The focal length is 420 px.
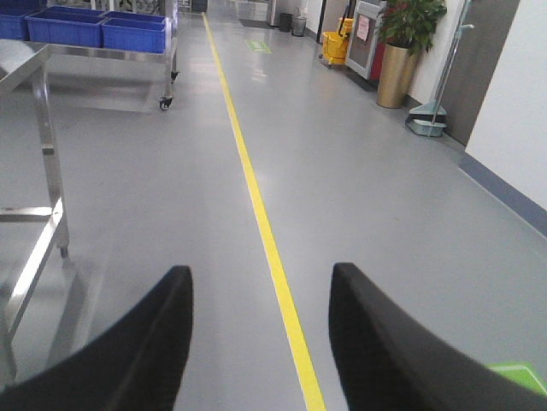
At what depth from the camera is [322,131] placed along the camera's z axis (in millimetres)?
3164

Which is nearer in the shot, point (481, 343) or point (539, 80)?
point (481, 343)

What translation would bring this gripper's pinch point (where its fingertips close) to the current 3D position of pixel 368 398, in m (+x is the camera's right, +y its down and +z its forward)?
(0.022, 0.015, -0.030)

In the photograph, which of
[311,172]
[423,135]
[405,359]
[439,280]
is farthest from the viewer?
[423,135]

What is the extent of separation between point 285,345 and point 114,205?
972 millimetres

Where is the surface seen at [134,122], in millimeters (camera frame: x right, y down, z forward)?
(-843, -418, 2762)

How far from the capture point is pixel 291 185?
2.354 m

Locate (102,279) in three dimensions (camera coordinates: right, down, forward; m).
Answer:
(-0.542, 0.313, 1.422)

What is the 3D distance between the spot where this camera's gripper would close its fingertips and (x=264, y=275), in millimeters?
1577

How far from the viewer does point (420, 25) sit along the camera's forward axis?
3551mm

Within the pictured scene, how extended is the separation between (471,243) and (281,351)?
121.3 cm

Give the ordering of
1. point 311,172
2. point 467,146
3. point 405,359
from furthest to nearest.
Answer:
point 467,146, point 311,172, point 405,359

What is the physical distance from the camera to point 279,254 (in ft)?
5.869

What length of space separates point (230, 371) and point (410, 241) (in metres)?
1.123

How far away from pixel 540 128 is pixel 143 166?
2.119 m

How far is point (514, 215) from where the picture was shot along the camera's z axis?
7.784 feet

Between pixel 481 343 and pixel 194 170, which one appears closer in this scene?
pixel 481 343

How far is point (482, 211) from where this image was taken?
2.359m

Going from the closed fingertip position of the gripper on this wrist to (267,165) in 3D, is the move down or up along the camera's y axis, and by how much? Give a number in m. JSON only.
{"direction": "up", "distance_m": 0.154}

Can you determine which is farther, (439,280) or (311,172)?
(311,172)

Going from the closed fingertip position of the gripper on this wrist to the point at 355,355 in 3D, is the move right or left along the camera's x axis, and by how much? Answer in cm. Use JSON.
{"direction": "right", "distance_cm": 2.1}

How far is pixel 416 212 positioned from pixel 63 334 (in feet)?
5.772

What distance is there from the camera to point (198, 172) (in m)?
2.252

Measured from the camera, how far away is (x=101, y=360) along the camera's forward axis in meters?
0.071

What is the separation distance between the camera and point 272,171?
247.6 centimetres

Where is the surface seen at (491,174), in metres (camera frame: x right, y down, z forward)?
(1.388, -0.072, 2.589)

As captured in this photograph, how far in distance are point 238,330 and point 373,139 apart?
2.131 m
